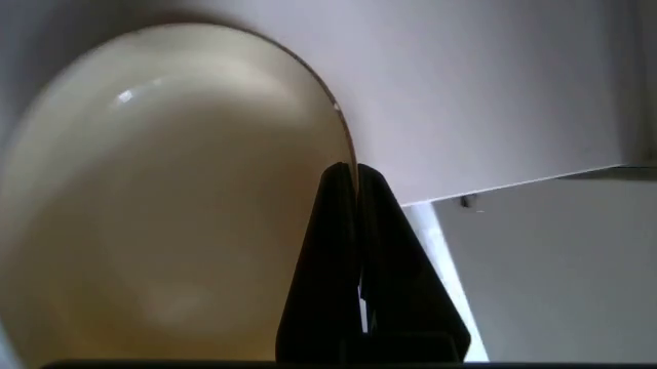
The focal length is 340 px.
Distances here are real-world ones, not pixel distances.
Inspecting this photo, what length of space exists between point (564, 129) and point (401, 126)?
0.085 m

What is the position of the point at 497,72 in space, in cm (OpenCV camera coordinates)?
(8.0, -5.2, 15.6)

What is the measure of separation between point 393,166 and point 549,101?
0.275 feet

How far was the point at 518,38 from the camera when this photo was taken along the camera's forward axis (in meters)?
0.153

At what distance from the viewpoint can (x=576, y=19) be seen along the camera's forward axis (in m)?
0.156

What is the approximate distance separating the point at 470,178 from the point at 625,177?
0.287ft

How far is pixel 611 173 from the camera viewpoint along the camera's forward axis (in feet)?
0.601

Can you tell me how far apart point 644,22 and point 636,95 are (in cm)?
3.4

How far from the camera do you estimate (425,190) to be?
0.167 m

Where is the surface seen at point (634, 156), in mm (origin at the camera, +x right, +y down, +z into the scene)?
(161, -15, 173)

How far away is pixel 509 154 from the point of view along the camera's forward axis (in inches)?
6.57

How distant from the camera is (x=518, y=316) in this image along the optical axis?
1.153 ft

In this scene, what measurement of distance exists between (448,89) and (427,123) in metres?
0.018

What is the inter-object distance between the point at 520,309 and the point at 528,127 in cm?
25.9

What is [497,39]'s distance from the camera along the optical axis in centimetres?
15.2

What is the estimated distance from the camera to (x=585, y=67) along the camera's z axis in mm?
162

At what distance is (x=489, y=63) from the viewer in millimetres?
154

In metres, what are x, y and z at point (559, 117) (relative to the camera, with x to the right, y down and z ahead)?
(0.117, -0.033, 0.166)
